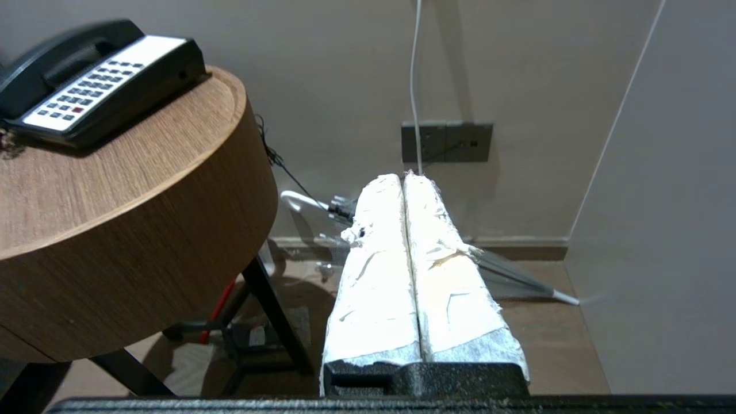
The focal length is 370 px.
Find the depth of point (575, 25). Tell me briefly.
=> 57.0 centimeters from the camera.
Find the depth of point (194, 120). Tell me briefly.
=> 44.2 centimeters from the camera.
Find the depth of point (230, 302). Tell me briefly.
=> 93.7 centimeters from the camera.
Find the depth of point (289, 68). Tell me briefly.
=> 66.2 centimeters from the camera.
Find the depth of point (75, 67). Tell me briefly.
=> 45.7 centimeters from the camera.
Find the depth of point (55, 339). Tell me briefly.
=> 35.8 centimeters from the camera.
what depth is point (345, 100) at
Tell me briefly.
=> Estimated at 70.1 centimeters.
